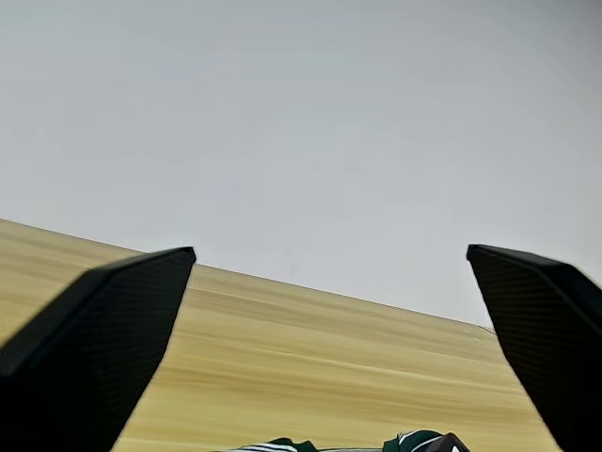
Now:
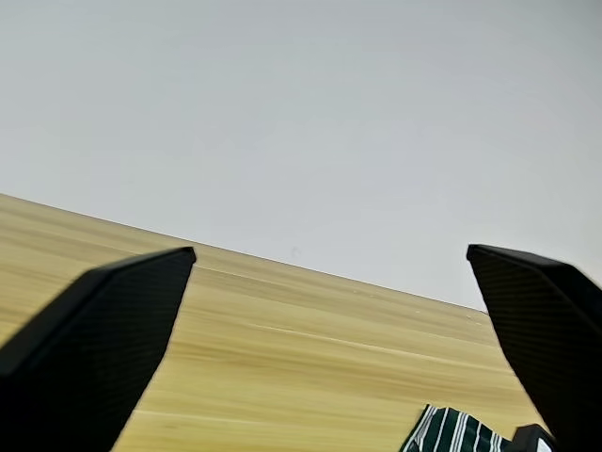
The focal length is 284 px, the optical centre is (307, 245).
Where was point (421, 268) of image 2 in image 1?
[418, 285]
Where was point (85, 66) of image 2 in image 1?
[85, 96]
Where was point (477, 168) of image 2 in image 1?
[468, 185]
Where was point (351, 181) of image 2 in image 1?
[345, 200]
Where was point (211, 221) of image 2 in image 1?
[208, 243]
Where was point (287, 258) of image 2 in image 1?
[284, 277]
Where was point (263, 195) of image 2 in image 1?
[260, 216]
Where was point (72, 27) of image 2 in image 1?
[73, 60]
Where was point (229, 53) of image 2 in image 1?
[226, 82]
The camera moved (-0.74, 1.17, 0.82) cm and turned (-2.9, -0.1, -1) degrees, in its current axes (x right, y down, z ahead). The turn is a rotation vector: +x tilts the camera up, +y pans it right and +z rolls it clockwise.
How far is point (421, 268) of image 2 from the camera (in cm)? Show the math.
Match in image 1: (418, 285)
Lens distortion: small
Without the rotation = (418, 285) rotated by (2.9, 0.1, 1) degrees = (417, 272)
Parallax in x = 417 - 421 = -4 px, too small to triangulate
Depth ≈ 79.7 cm
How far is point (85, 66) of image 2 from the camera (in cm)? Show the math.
Match in image 1: (85, 96)
Lens distortion: small
Without the rotation = (85, 96) rotated by (2.9, 0.1, 1) degrees = (82, 73)
Parallax in y = 73 - 66 = 7 px, too small to triangulate
Depth ≈ 54.3 cm
